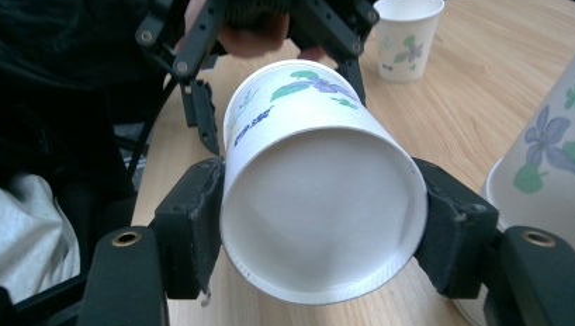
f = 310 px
Input: distance from camera to the surface at x=459, y=233? Roughly is fine.
Output: About 70 mm
Input: what depth is the surface at x=270, y=106 at
Roughly is fine.
Output: About 86 mm
Input: From this vantage point, how far off is the surface at x=308, y=240? Roughly is fine.
Output: About 81 mm
